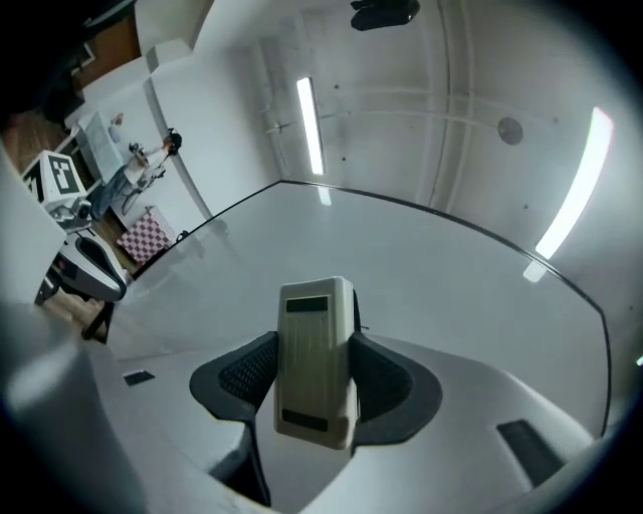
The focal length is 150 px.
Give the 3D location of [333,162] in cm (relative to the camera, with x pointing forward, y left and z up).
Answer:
(236.6, -22.4, 163.4)

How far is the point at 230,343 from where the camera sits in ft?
0.555

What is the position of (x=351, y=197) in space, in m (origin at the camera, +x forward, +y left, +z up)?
(0.381, -0.082, 0.157)

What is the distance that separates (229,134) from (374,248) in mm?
3040

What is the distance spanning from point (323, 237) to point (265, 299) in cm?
15.1

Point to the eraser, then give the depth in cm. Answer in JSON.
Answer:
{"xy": [316, 358], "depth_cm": 8.0}

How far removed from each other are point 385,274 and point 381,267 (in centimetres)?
1.4

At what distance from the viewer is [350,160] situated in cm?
217.5

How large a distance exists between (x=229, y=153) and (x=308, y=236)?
2875mm

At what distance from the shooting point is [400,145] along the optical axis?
157.1 cm

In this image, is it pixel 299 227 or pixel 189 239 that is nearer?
pixel 299 227

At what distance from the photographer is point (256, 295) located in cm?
21.9

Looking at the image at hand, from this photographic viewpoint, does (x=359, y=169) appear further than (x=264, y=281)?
Yes

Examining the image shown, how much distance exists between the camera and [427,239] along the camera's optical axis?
0.233m

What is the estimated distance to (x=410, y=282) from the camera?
0.187m

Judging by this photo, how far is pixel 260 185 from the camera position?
108.86 inches

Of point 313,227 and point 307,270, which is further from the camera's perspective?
point 313,227

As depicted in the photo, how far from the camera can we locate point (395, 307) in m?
0.169
